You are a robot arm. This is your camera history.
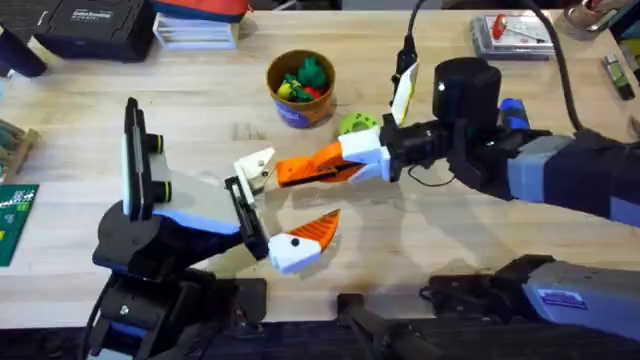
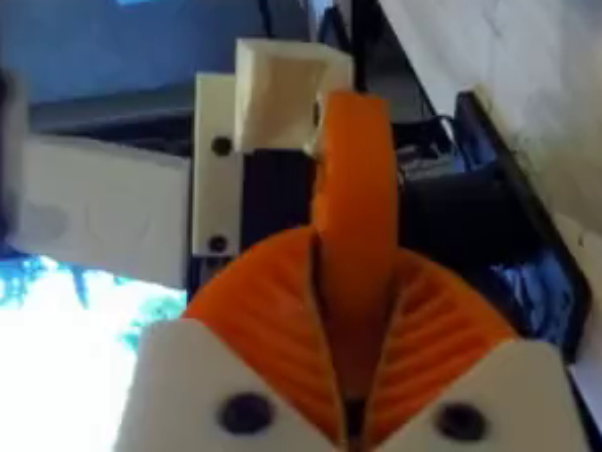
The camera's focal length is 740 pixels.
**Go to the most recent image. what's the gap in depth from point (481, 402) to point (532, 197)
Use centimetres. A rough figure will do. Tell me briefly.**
Depth difference is 31 centimetres.

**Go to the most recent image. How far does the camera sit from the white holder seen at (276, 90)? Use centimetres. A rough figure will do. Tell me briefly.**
Around 27 centimetres.

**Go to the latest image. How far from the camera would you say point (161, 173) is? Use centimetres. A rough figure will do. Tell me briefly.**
32 centimetres or so.

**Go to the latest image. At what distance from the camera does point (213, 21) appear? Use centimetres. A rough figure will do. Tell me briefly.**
Depth: 367 centimetres.

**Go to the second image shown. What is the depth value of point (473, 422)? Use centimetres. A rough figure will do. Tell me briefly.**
13 centimetres or so.

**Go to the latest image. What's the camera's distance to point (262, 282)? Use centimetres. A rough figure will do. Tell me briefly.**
17 centimetres, roughly.

